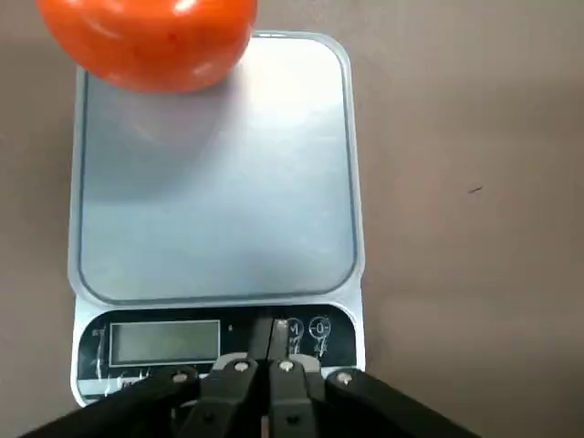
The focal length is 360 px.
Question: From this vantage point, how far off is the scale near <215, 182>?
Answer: 177 millimeters

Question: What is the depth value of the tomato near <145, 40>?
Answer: 125 millimeters

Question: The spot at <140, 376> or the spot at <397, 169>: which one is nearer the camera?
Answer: The spot at <140, 376>

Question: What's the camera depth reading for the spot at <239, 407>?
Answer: 90 millimeters

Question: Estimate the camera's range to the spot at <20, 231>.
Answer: 196 millimeters

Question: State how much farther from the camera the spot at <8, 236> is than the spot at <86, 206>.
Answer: 27 millimeters

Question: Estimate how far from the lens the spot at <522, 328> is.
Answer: 222 millimeters

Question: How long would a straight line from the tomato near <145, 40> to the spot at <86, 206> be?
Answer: 85 millimeters

